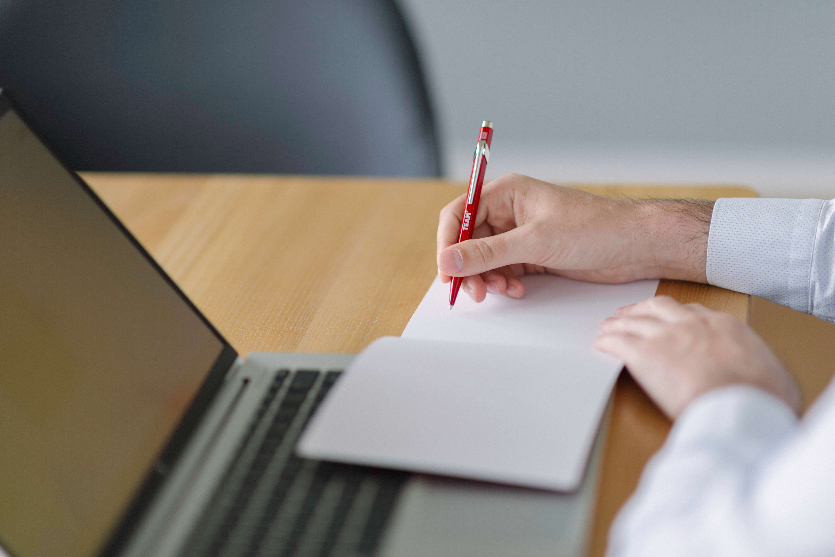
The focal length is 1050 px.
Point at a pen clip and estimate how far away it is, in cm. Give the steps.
Position in the image: (477, 168)
Endpoints: (467, 204), (484, 141)
Apparent size = √((484 - 467)² + (204 - 141)²) = 65 px
Real size ≈ 4.4 cm
Distance = focal length × real size / apparent size = 1050 × 4.4 / 65 = 71.1 cm
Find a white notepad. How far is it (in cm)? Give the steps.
Position in the image: (482, 388)
Endpoints: (296, 448), (655, 290)
Apparent size = √((655 - 296)² + (448 - 290)²) = 392 px
Real size ≈ 20.9 cm
Distance = focal length × real size / apparent size = 1050 × 20.9 / 392 = 56.0 cm
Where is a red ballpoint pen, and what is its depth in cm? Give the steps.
Position in the image: (473, 197)
Endpoints: (451, 308), (488, 122)
Apparent size = √((488 - 451)² + (308 - 122)²) = 190 px
Real size ≈ 12.8 cm
Distance = focal length × real size / apparent size = 1050 × 12.8 / 190 = 70.7 cm
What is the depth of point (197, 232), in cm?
83.3
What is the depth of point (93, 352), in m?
0.55
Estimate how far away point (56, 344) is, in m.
0.54
